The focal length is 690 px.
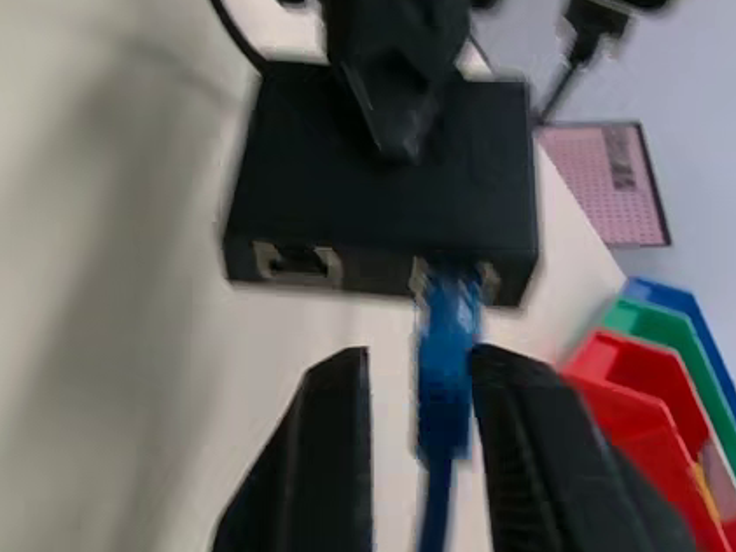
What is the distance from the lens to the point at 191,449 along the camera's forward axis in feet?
0.63

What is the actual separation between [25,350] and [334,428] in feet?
0.38

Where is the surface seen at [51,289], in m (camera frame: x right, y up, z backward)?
(-0.080, -0.003, -0.172)

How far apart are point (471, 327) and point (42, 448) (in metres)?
0.11

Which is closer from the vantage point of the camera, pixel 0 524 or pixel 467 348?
pixel 467 348

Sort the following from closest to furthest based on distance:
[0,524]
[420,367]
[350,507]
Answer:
[350,507]
[420,367]
[0,524]

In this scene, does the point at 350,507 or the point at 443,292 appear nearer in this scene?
the point at 350,507

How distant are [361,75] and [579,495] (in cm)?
7.9

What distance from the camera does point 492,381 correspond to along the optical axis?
8.5 cm

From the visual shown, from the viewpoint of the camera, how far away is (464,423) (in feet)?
0.32

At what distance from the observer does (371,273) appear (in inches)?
4.70

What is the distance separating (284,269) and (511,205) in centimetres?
4.1

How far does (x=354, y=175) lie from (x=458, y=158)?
0.062 feet

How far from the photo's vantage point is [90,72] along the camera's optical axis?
8.32 inches

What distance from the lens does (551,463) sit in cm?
6.8

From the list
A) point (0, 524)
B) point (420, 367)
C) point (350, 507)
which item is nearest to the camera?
point (350, 507)

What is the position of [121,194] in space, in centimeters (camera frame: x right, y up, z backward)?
(-7.4, 2.4, -20.5)

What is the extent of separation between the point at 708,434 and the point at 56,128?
49.1 centimetres

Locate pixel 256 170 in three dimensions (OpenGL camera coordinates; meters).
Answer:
(-0.019, 0.018, -0.120)

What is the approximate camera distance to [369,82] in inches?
4.66

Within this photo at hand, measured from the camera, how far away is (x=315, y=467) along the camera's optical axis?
0.227 ft

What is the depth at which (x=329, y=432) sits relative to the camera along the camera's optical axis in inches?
2.92

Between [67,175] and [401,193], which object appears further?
[67,175]
